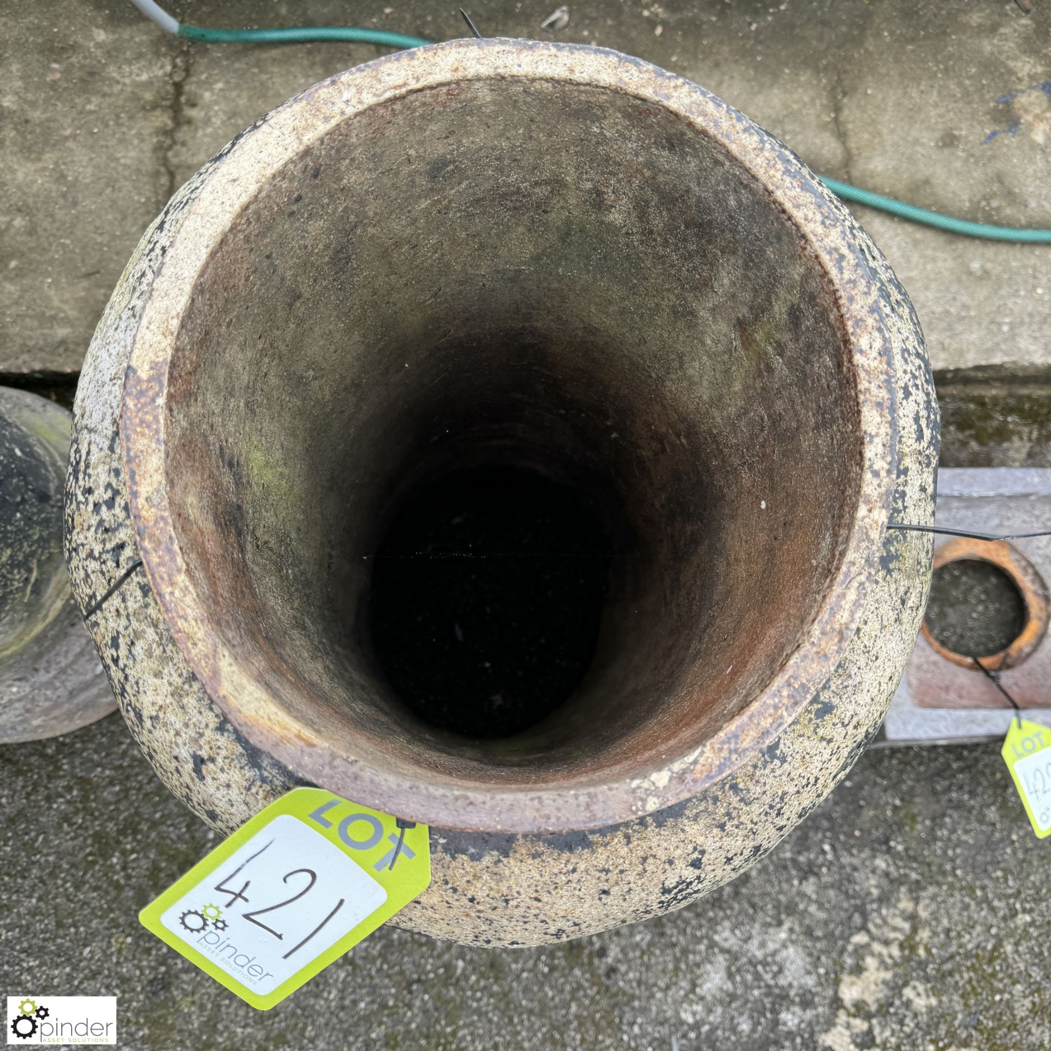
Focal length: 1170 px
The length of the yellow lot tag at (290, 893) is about 10.8cm.
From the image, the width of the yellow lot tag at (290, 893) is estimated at 6.3cm.
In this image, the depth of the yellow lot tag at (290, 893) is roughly 45.6cm.
